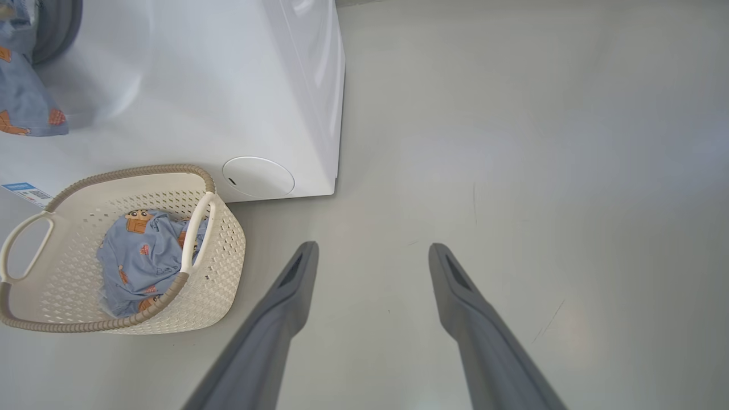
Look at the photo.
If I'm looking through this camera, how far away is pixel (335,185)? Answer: Its depth is about 50.8 cm.
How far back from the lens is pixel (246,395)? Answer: Close to 5.3 cm.
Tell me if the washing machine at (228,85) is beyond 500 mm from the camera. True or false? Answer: False
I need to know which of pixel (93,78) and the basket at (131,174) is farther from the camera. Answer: I think the basket at (131,174).
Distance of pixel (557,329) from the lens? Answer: I'd say 34.4 cm.
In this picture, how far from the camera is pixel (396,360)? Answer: Looks like 35.1 cm.
